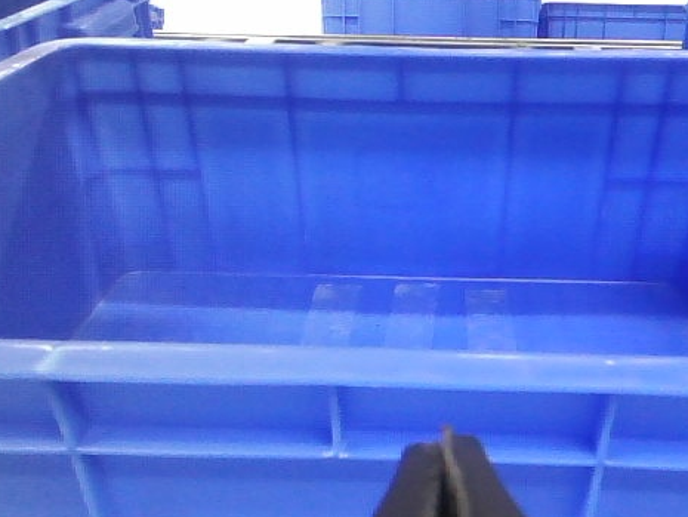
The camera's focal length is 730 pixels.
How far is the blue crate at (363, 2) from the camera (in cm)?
140.9
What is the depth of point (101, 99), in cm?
45.5
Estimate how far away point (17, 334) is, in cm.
39.4
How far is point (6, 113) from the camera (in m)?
0.38
